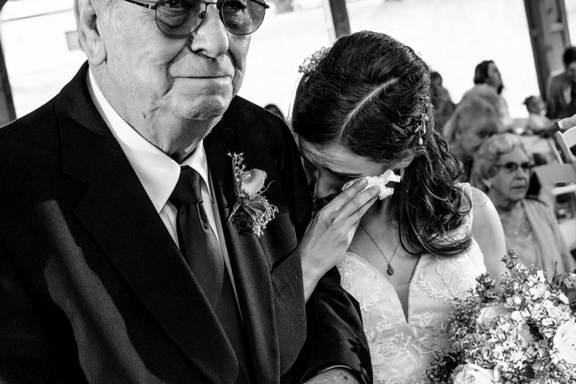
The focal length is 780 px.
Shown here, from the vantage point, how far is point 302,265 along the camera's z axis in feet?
7.11

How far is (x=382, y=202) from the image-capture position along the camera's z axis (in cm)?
270

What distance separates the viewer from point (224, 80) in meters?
1.68

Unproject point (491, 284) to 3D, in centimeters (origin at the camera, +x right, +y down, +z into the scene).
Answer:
(60, 27, 229)

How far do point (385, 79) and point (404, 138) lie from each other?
193 millimetres

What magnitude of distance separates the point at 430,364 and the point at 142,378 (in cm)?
126

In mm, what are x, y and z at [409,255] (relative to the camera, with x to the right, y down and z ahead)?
(418, 218, 2661)

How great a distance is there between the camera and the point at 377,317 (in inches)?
102

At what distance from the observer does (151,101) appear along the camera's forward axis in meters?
1.65

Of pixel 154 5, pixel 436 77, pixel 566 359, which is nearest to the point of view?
pixel 154 5

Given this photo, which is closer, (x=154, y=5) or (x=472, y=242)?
(x=154, y=5)

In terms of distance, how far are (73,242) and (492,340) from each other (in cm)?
117

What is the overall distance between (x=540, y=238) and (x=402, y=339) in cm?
258

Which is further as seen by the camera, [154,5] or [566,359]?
[566,359]

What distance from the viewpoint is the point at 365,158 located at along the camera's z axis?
2.44 meters

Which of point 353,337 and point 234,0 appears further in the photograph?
point 353,337

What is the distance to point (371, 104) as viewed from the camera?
2388 millimetres

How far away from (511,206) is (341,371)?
326 cm

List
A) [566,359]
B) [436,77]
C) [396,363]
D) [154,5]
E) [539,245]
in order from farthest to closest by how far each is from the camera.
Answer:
[436,77] → [539,245] → [396,363] → [566,359] → [154,5]

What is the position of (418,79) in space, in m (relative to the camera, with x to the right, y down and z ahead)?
(0.41, -0.36, 2.44)

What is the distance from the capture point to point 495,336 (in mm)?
2132

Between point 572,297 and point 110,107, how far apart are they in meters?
1.41

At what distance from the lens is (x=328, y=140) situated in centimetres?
240
